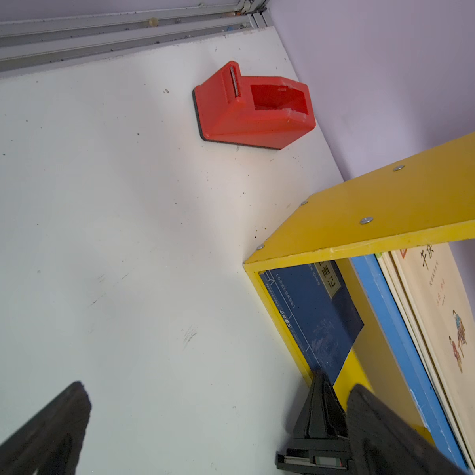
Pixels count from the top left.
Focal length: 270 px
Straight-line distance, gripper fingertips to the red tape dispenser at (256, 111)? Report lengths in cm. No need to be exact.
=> 28 centimetres from the fingertips.
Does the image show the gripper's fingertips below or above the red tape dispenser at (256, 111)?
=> In the image, the gripper's fingertips are below the red tape dispenser at (256, 111).
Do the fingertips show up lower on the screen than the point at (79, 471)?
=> No.
